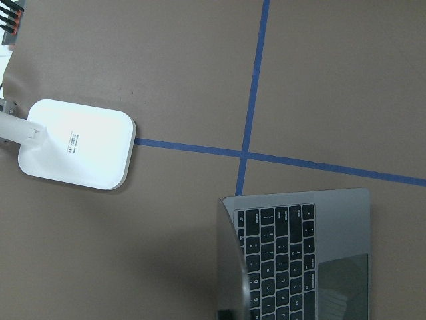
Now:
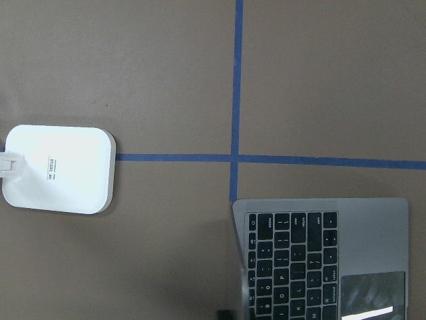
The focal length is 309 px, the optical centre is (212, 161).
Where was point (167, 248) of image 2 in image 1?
[172, 228]
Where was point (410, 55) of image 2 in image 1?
[398, 87]
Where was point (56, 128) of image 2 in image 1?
[81, 106]
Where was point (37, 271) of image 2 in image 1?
[41, 239]
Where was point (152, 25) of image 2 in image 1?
[183, 28]
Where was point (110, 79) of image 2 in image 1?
[139, 70]
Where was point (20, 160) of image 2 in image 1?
[43, 131]
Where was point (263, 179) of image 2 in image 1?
[266, 175]
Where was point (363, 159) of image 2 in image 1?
[353, 168]
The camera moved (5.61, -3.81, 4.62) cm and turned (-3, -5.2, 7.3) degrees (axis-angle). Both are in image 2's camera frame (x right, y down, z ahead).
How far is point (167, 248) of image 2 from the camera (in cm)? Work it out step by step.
Match in image 1: (172, 228)
Lens distortion: small
Corrected for the turn = (172, 228) rotated by (3, 5.2, -7.3) degrees = (208, 214)
Disparity in x = 208 - 167 = 41 px
Pixels from centre = 208 - 212 = -4 px
Depth = (focal length * move right - pixels from centre * move ahead) / disparity = (309 * 5.61 - (-4) * 4.62) / 41 = (1733.49 - (-18.48)) / 41 = 1751.97 / 41 = 42.7 cm
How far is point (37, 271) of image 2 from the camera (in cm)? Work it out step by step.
Match in image 1: (41, 239)
Lens distortion: small
Corrected for the turn = (41, 239) rotated by (3, 5.2, -7.3) degrees = (87, 237)
Disparity in x = 87 - 37 = 50 px
Pixels from centre = 87 - 212 = -125 px
Depth = (focal length * move right - pixels from centre * move ahead) / disparity = (309 * 5.61 - (-125) * 4.62) / 50 = (1733.49 - (-577.5)) / 50 = 2310.99 / 50 = 46.2 cm
